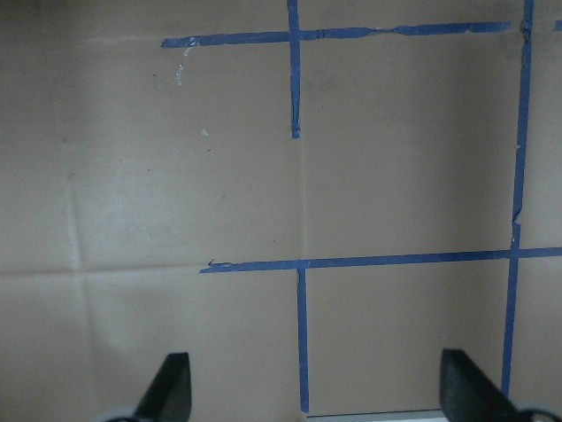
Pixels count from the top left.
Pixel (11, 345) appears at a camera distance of 475 mm.
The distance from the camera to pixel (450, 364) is 136 mm.
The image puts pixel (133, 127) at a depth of 428 mm.
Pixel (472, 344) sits 481 mm from the camera.
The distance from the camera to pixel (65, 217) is 446 mm.
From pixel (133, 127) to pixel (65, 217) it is 125 mm.
